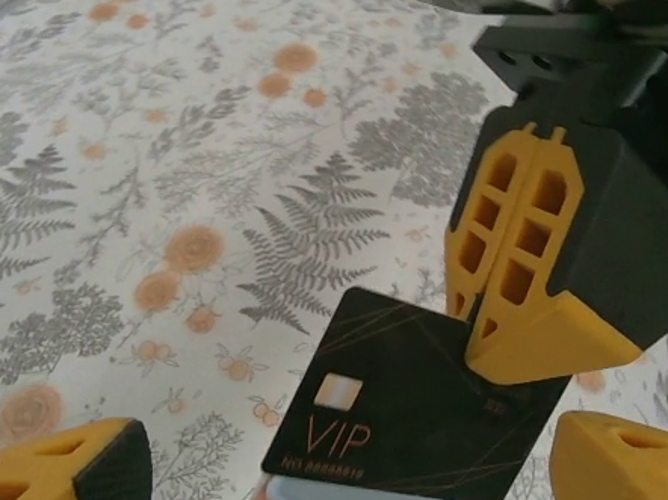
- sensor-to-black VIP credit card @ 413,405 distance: 15.9 centimetres
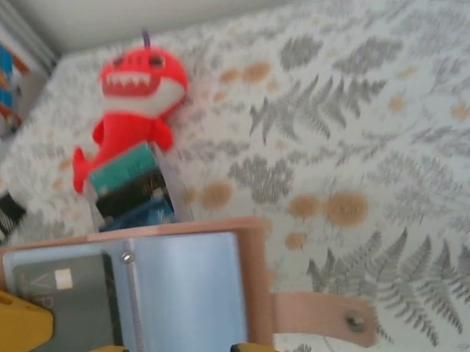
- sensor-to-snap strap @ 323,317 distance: 19.0 centimetres
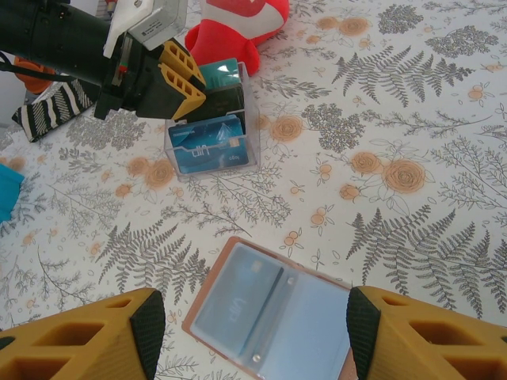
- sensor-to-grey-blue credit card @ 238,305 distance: 29.3 centimetres
